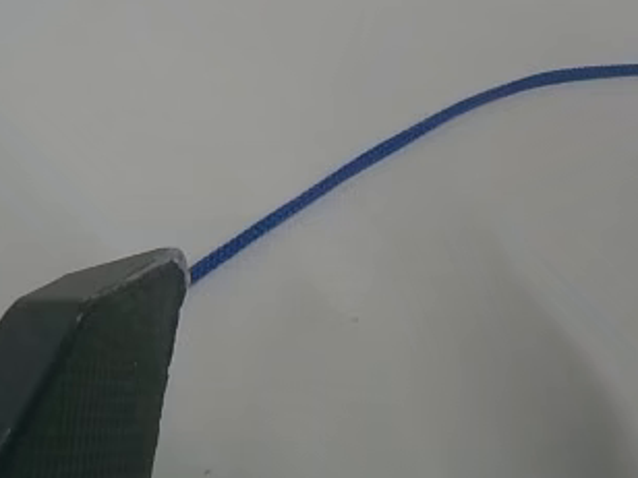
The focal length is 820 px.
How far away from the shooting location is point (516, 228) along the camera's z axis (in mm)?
156

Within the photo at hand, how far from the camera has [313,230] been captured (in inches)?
6.08

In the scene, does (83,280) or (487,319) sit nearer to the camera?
(83,280)

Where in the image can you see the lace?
(558,77)

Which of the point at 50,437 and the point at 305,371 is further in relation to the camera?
the point at 305,371

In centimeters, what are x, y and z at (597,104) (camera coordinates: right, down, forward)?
(6.2, -3.0, 17.6)

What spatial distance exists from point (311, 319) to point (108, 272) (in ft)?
0.177

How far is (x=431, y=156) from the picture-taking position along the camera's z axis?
166 mm

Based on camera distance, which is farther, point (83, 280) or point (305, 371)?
point (305, 371)

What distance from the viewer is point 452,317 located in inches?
5.73

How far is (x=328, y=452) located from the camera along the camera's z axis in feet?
0.427

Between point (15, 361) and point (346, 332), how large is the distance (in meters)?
0.080

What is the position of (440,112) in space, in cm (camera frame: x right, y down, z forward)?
(2.6, -2.7, 17.2)

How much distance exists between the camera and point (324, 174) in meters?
0.162

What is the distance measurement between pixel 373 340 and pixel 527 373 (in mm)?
27

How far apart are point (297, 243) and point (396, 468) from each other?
45 mm

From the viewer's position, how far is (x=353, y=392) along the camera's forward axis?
136mm

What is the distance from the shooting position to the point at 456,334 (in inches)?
5.65
